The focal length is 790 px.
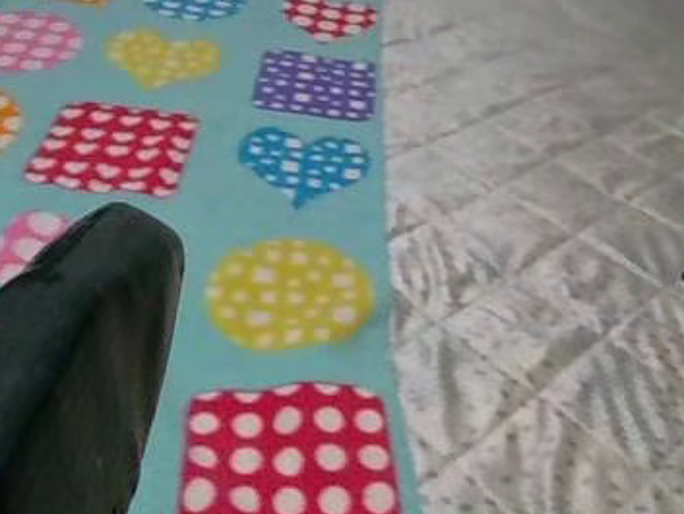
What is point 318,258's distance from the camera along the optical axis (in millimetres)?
649

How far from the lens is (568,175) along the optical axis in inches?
31.41

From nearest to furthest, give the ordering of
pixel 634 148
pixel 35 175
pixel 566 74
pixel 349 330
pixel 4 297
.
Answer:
pixel 4 297
pixel 349 330
pixel 35 175
pixel 634 148
pixel 566 74

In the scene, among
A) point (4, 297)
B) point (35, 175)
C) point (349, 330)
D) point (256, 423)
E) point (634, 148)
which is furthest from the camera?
point (634, 148)

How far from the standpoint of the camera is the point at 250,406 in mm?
529

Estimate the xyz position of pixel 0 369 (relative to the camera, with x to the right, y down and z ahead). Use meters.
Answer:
(-0.027, 0.009, 0.064)

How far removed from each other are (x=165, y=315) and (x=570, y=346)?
1.832ft

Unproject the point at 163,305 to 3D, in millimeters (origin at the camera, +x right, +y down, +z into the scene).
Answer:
(-21, 6, 95)

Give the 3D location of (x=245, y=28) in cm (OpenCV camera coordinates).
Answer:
(-11.4, -27.1, 93.1)

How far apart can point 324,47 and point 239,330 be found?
466 mm

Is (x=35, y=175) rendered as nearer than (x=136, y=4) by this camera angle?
Yes

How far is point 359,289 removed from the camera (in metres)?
0.63

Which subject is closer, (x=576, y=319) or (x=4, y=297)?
(x=4, y=297)

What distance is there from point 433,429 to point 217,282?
0.20m

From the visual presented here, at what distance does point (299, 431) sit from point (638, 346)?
28.7 centimetres

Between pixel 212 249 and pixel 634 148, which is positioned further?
pixel 634 148

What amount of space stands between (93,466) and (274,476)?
0.43 metres

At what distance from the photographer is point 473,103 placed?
885 mm

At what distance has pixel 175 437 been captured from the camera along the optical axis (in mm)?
503

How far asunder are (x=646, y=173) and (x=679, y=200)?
0.160 feet

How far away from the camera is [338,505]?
1.580ft

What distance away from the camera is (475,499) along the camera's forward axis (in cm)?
50.3

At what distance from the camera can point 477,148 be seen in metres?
0.82
